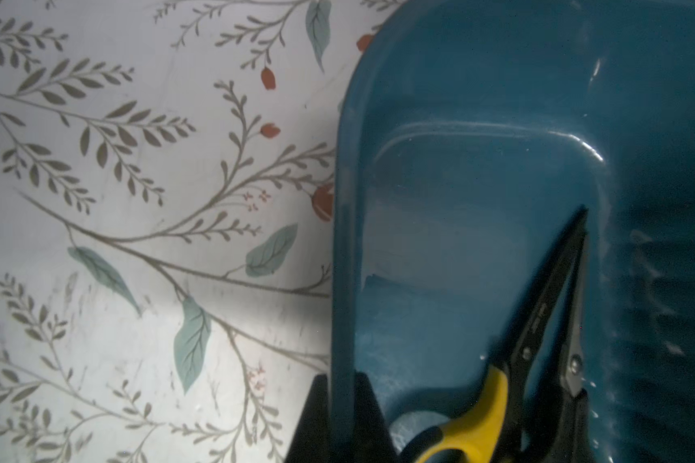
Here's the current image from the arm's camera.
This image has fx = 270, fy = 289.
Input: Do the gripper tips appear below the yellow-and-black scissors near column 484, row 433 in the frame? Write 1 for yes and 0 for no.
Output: 0.
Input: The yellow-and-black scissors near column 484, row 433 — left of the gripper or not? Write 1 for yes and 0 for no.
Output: 0
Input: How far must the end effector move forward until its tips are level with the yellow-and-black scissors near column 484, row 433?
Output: ~0.010 m.
